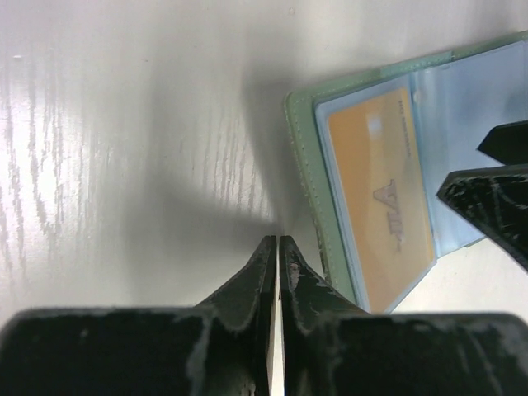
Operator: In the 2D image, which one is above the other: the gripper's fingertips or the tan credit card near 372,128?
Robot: The tan credit card near 372,128.
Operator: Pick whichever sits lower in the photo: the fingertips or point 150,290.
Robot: Point 150,290.
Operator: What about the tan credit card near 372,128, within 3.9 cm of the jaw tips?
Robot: No.
